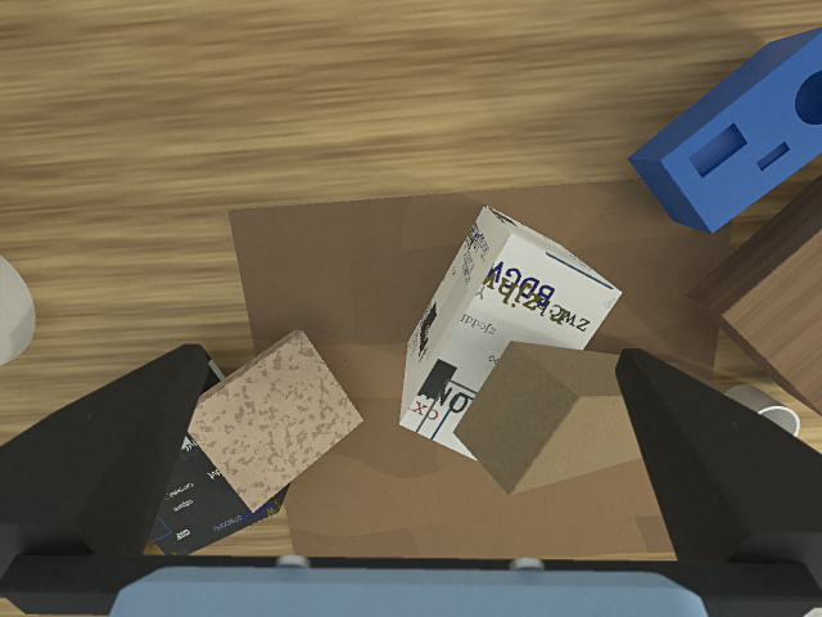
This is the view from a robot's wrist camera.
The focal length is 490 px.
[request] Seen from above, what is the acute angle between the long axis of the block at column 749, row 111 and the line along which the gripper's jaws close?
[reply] Approximately 42 deg.
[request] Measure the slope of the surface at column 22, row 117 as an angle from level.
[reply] Approximately 0 deg.
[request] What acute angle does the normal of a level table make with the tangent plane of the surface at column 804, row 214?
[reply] Approximately 0 deg.
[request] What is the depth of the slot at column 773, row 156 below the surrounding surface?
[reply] Approximately 3mm.
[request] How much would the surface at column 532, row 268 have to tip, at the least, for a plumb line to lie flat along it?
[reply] Approximately 90 deg.
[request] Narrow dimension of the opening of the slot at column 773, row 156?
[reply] Approximately 5mm.
